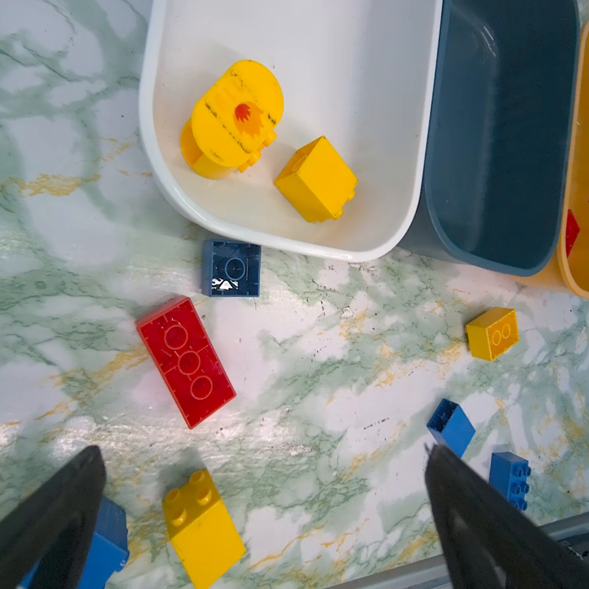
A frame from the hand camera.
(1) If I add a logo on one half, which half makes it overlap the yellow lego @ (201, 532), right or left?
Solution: Left
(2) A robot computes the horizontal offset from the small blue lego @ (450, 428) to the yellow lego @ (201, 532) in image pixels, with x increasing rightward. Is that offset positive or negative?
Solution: Negative
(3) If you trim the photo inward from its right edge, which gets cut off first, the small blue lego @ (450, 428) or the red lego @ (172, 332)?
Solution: The small blue lego
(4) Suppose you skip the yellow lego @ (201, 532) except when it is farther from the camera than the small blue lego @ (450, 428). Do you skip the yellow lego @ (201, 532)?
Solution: Yes
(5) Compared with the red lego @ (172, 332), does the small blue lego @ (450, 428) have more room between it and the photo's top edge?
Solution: Yes
